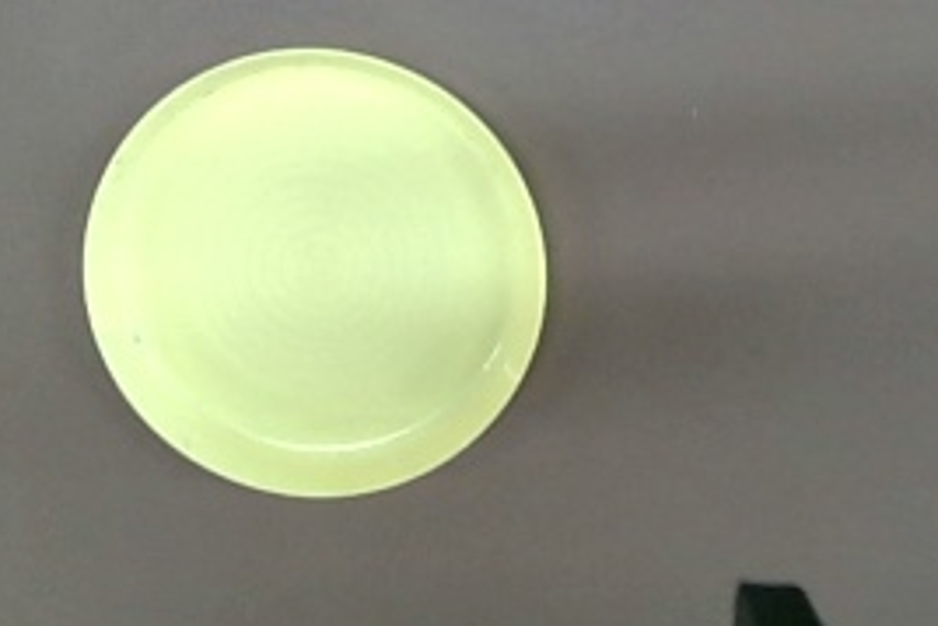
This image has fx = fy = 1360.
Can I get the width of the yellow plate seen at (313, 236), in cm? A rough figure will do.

I'd estimate 19 centimetres.

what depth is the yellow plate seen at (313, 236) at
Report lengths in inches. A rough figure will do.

It's about 22 inches away.

